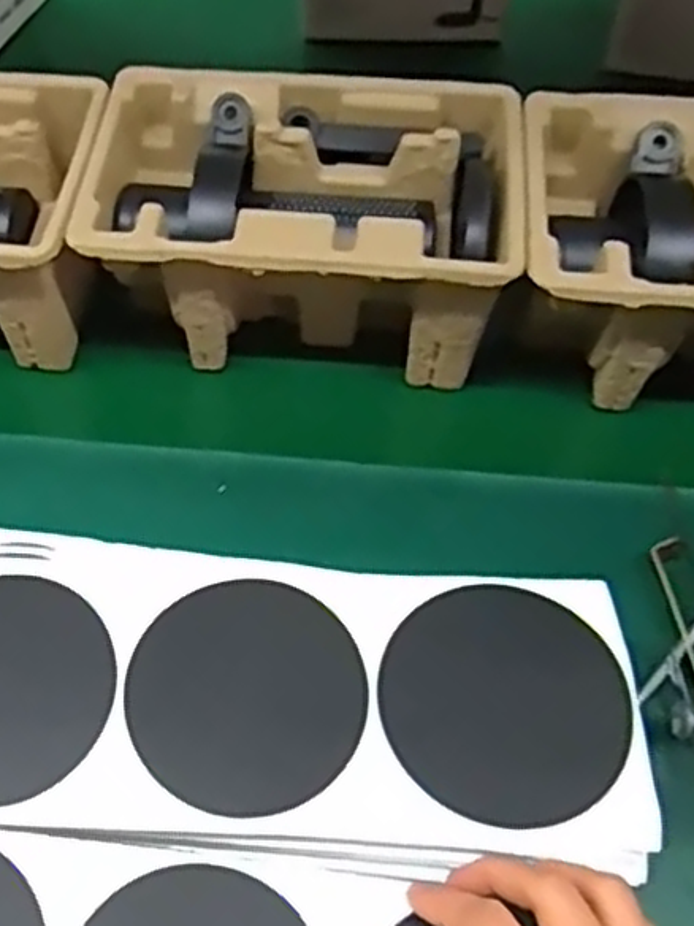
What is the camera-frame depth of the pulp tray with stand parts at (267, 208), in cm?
55.6
